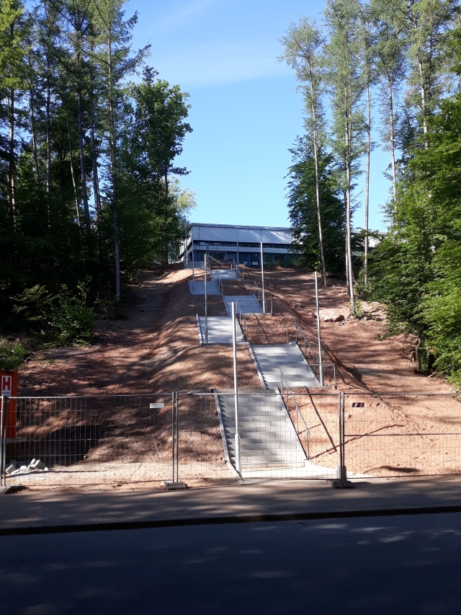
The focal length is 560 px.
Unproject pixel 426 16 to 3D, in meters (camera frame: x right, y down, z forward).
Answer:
(10.23, -15.18, 29.22)

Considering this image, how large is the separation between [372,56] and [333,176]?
8.12 m

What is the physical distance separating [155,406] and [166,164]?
44399mm

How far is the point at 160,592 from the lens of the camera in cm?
492

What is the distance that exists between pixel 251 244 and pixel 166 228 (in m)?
13.5

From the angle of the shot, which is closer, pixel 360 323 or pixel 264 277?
pixel 360 323

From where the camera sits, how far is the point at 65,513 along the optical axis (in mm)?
8578

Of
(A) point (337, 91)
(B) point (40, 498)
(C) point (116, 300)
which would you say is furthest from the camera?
(A) point (337, 91)

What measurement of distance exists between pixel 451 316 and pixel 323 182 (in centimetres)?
3436

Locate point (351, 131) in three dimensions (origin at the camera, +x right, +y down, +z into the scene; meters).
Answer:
(8.23, -11.98, 38.09)

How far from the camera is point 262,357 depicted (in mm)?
21703

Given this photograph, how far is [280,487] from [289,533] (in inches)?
141

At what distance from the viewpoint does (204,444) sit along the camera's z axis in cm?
1491

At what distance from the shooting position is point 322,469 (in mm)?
13141

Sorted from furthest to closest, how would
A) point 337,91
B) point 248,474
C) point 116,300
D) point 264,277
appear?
1. point 264,277
2. point 337,91
3. point 116,300
4. point 248,474

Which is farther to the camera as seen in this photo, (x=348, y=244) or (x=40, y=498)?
(x=348, y=244)

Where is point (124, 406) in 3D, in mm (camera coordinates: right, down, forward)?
(-3393, 3152, 17844)

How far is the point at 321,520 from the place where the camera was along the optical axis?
27.2 ft

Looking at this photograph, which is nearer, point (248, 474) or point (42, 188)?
point (248, 474)

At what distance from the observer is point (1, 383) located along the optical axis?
12.9m

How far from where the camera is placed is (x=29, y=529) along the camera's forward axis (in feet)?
25.2

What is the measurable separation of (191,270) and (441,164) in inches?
1079

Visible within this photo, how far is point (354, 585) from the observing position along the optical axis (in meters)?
5.07
